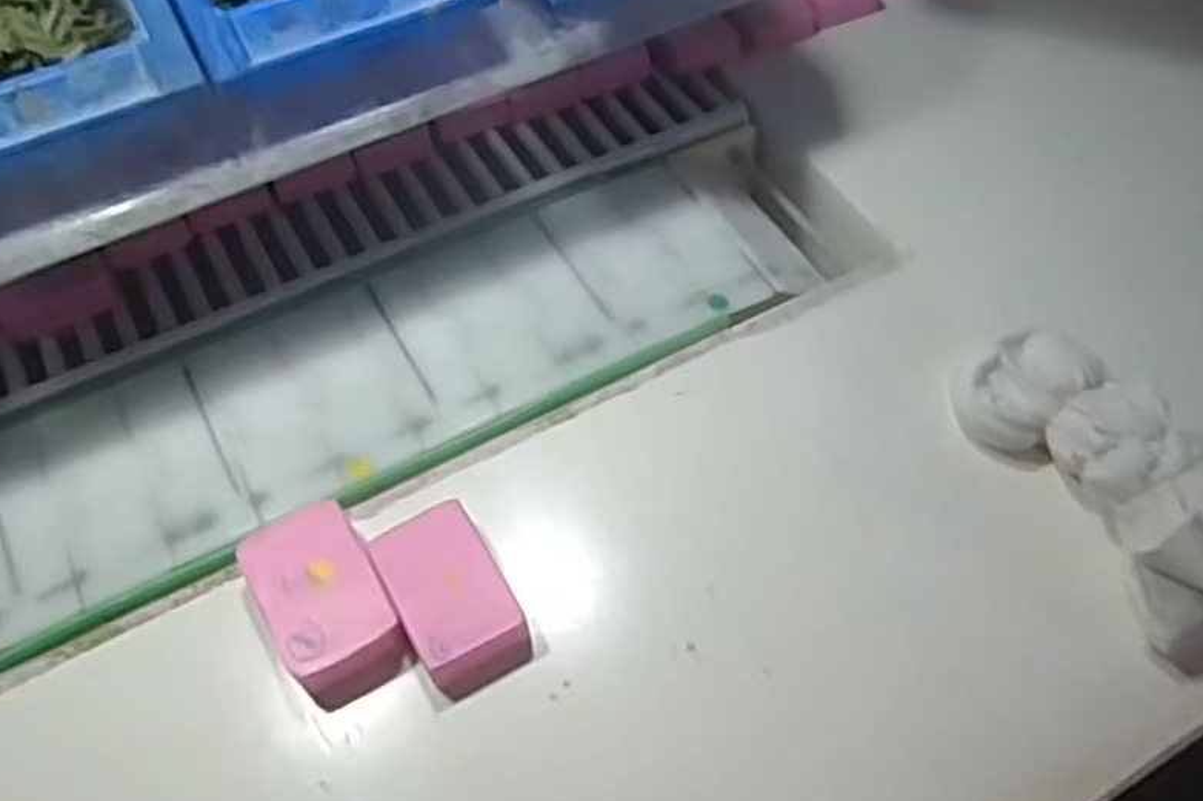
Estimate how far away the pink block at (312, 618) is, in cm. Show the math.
Opposite edges: (279, 518), (361, 696)
True size: about 8.0 cm
Size in the image = sqrt((361 - 279)^2 + (696 - 518)^2) = 196 px
Focal length: about 1000 px
Distance from the camera = focal length * true size / size in the image = 1000 * 8.0 / 196 = 40.8 cm
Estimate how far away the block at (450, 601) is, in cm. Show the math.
Opposite edges: (408, 519), (496, 681)
True size: about 7.5 cm
Size in the image = sqrt((496 - 408)^2 + (681 - 519)^2) = 184 px
Distance from the camera = focal length * true size / size in the image = 1000 * 7.5 / 184 = 40.8 cm
